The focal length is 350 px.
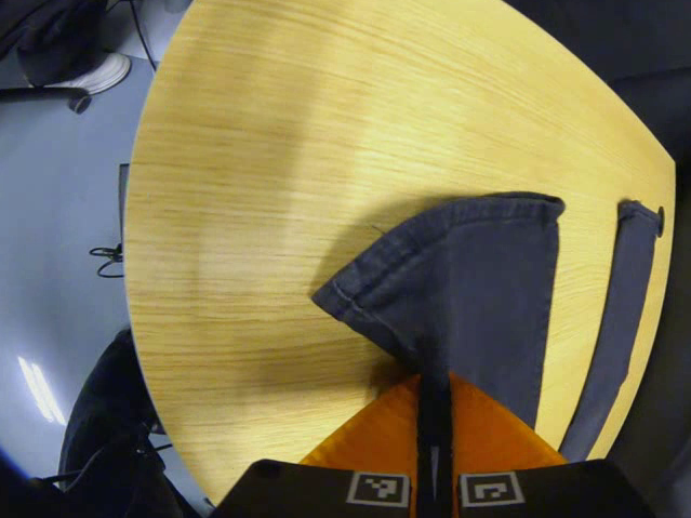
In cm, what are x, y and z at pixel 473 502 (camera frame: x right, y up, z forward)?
(2.4, -6.5, 5.8)

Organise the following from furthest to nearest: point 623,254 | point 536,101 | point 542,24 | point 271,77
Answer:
point 542,24 → point 623,254 → point 536,101 → point 271,77

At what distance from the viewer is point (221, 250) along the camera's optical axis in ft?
0.408

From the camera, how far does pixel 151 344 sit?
11.6 centimetres

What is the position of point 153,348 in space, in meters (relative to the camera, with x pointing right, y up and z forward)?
(-0.077, -0.039, 0.116)

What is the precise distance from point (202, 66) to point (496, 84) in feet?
0.531

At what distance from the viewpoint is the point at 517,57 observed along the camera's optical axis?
0.171 meters

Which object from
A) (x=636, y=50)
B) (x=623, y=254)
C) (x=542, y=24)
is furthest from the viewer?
(x=542, y=24)

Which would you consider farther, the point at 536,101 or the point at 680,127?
the point at 680,127

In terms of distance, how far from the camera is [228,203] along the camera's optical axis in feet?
0.403

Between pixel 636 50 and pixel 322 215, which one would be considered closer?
pixel 322 215

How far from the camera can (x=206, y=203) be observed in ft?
0.390

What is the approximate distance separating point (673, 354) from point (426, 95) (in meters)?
0.699

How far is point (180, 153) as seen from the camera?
0.363ft

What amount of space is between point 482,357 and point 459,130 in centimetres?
14.6

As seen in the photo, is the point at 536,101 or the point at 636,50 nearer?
the point at 536,101

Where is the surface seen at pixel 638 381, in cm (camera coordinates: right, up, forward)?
(55.2, -29.6, 46.0)

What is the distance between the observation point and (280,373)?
0.141 metres

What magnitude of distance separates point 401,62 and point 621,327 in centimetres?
39.3

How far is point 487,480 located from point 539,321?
0.173 metres

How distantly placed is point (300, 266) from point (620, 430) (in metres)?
0.836

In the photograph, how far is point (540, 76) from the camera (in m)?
0.183

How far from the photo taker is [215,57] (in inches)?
4.19
